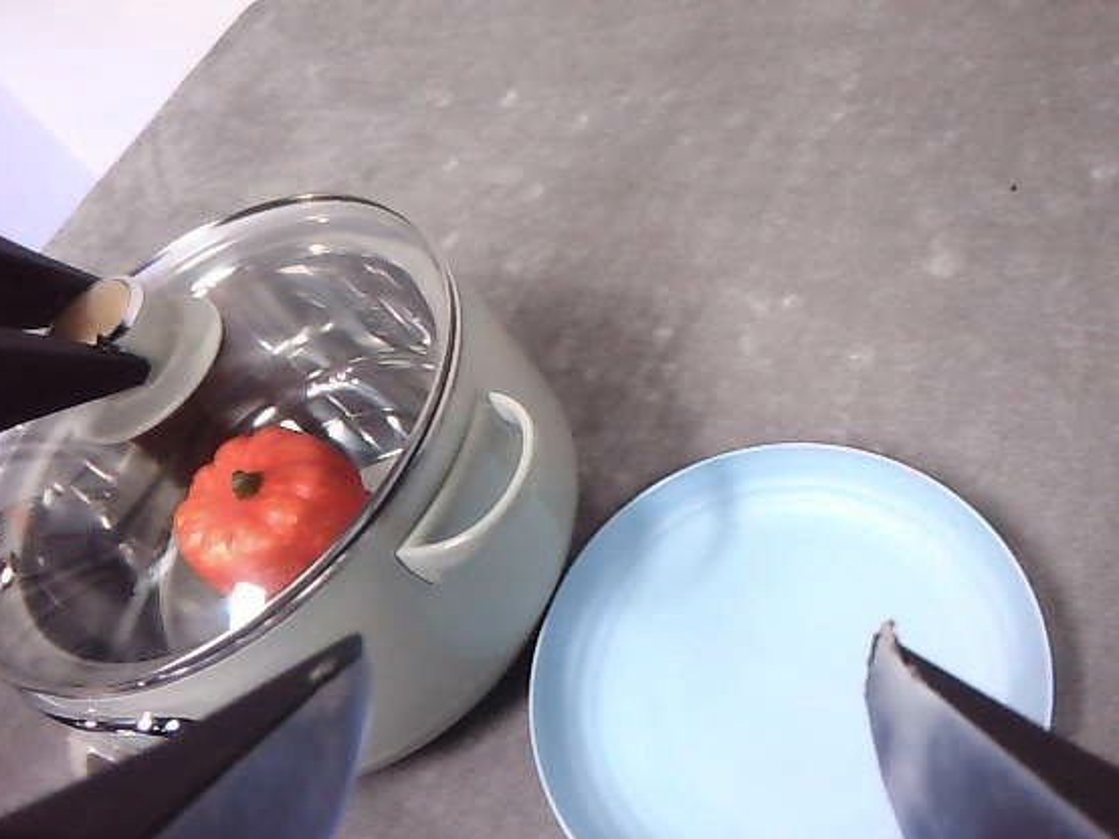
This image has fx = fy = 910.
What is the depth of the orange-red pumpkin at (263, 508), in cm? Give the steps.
Actual size ≈ 7.5 cm
Endpoints: (197, 570), (331, 445)
Size in the image = √((331 − 197)² + (570 − 445)²) = 183 px
Depth = focal length × actual size ÷ size in the image = 910 × 7.5 ÷ 183 = 37.3 cm
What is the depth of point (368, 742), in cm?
36.3
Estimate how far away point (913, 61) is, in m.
0.54
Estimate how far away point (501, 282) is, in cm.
56.3
